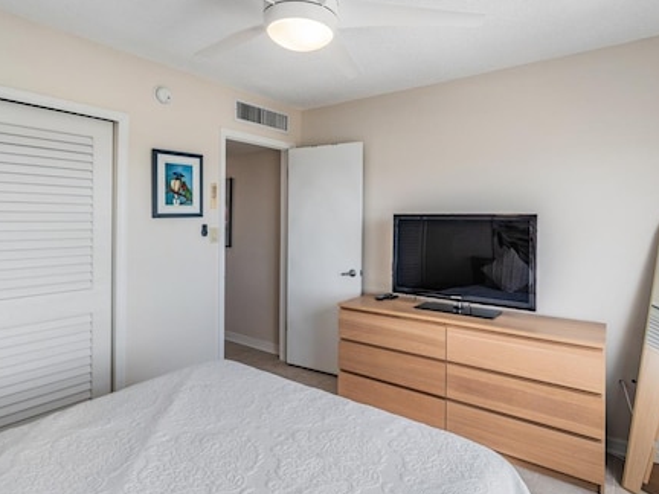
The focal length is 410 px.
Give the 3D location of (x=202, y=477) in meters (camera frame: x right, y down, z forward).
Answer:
(-0.38, 0.68, 1.26)

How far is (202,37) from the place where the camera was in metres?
2.29

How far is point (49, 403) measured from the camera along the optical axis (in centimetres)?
241

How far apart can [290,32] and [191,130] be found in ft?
5.65

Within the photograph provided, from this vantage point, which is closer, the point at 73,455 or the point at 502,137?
the point at 73,455

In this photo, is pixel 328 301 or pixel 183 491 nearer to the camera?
pixel 183 491

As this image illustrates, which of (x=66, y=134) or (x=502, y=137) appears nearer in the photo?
(x=66, y=134)

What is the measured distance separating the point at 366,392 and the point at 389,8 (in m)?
2.37

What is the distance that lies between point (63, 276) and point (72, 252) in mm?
146

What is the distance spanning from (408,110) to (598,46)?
1.30 meters

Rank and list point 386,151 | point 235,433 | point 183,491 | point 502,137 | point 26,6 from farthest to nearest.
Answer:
1. point 386,151
2. point 502,137
3. point 26,6
4. point 235,433
5. point 183,491

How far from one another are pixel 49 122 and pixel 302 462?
225cm

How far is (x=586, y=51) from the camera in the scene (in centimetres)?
241

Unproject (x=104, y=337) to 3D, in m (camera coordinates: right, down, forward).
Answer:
(-1.39, 0.55, 2.59)

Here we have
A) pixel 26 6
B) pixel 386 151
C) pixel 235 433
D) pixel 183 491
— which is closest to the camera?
pixel 183 491

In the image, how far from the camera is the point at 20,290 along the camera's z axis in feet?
7.36

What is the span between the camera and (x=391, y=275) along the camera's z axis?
3338 millimetres

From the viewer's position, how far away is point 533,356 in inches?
88.7

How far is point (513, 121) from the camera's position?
8.90ft

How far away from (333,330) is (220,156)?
1.74 meters

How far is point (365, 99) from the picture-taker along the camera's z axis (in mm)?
3416

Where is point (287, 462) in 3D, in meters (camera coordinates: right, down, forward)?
(-0.13, 0.67, 1.33)

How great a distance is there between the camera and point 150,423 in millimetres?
1557
